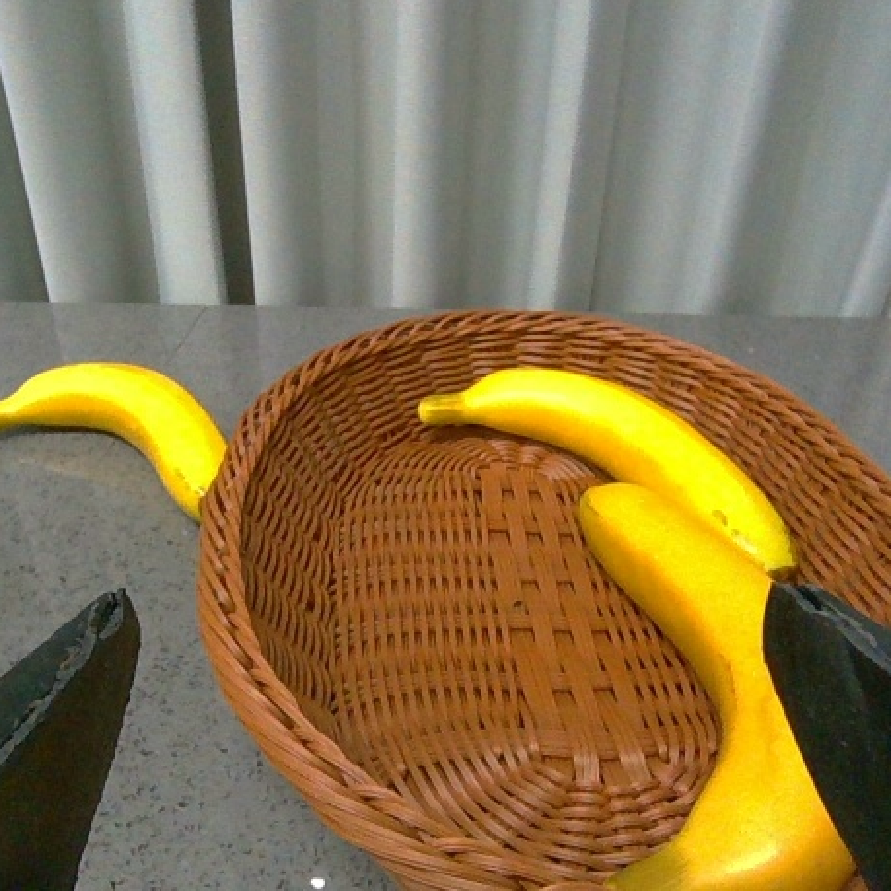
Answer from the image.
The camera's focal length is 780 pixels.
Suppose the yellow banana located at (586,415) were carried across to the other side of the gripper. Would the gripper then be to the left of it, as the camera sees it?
No.
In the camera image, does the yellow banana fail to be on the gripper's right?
No.
